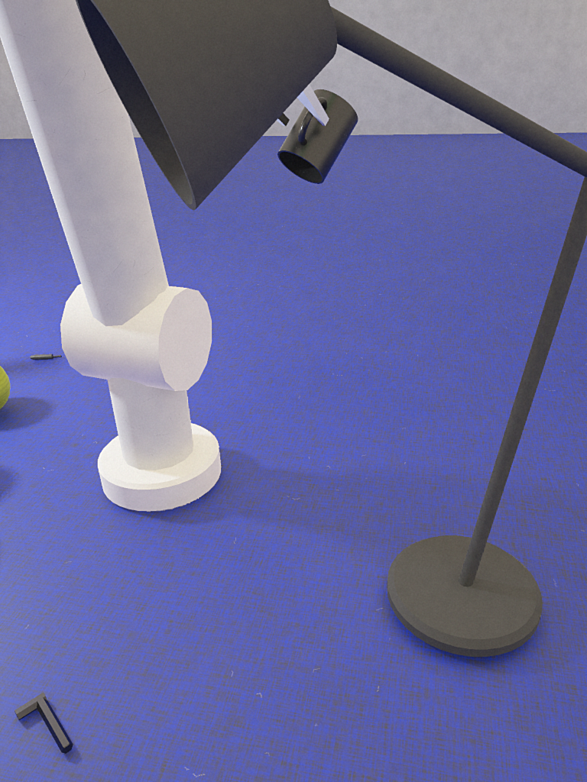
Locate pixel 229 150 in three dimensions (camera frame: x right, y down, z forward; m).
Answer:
(-0.027, -0.101, 0.260)

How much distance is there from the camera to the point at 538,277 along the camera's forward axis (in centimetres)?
123.1

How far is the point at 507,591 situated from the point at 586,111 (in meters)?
3.476

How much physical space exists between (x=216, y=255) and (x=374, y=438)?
85.3 centimetres

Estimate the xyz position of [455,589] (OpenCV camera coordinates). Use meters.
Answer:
(0.132, 0.161, 0.501)

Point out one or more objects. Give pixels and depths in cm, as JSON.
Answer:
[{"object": "hex key", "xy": [48, 719], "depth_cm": 42.4}]

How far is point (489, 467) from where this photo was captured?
675mm

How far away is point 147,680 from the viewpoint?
1.498 ft

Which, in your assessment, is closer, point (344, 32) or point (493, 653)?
point (344, 32)

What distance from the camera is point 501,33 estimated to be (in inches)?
124.68

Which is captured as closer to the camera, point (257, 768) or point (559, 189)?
point (257, 768)

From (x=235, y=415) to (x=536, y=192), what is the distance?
1581 mm

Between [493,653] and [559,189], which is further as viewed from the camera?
[559,189]

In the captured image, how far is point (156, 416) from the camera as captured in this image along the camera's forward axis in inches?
23.82

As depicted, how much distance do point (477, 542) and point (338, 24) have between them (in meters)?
0.373

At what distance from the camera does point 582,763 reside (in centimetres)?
39.3

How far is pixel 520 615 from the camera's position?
0.476 metres

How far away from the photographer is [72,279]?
132.5 cm
